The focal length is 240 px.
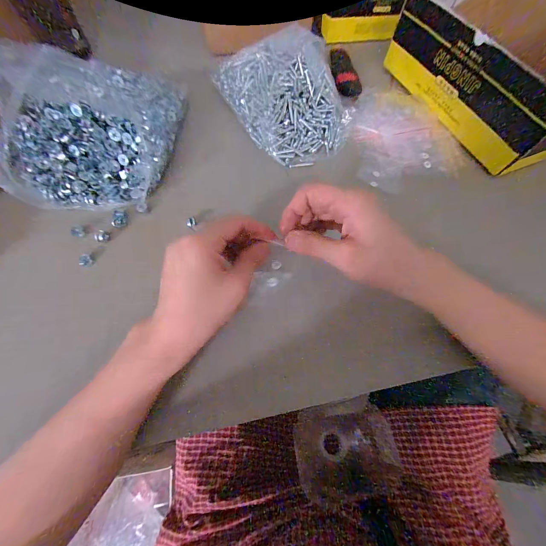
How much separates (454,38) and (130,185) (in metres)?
0.497

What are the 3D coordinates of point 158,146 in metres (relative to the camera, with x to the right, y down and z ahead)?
(-0.155, -0.170, 0.321)

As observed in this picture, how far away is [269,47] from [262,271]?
1.159 ft

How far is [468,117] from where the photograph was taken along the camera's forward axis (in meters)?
0.354

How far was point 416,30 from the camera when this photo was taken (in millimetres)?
380

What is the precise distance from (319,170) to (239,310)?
23.6 cm

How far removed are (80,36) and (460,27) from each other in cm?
63.3

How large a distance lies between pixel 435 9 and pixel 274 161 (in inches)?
12.78

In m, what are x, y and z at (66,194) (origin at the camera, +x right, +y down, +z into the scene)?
(-0.269, -0.102, 0.311)

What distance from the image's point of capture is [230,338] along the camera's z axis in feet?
0.844

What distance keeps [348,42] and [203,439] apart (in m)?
0.747

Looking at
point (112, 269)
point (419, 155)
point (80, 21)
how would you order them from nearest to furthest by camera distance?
point (112, 269)
point (419, 155)
point (80, 21)

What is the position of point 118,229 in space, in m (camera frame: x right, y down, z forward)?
(-0.199, -0.056, 0.307)

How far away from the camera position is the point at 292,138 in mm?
371

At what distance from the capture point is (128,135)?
0.320 meters

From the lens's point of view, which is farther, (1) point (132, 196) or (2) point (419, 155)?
(2) point (419, 155)

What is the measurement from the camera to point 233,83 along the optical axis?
369 mm

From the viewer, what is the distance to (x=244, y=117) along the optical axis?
0.365m

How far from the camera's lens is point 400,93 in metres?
0.422

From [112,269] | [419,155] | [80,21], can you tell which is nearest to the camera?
[112,269]

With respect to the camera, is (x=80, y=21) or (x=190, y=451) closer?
(x=190, y=451)

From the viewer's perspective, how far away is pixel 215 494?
1.088ft

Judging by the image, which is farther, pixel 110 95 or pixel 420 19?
pixel 420 19
